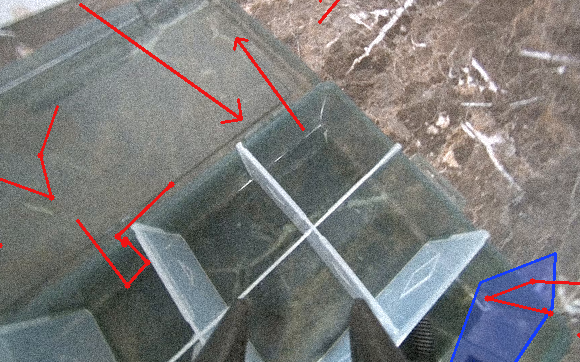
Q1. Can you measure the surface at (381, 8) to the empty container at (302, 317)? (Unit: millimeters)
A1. Around 294 millimetres

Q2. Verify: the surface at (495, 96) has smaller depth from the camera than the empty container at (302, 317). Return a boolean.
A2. False

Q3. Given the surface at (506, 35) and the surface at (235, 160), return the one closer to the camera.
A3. The surface at (235, 160)

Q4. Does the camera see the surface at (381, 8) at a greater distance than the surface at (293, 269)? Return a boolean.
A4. True

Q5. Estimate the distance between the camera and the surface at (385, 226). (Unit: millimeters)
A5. Around 177 millimetres

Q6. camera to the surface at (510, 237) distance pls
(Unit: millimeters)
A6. Around 175 millimetres

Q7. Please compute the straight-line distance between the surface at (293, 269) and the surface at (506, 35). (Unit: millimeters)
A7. Around 315 millimetres

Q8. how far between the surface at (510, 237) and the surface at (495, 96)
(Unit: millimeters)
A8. Around 126 millimetres

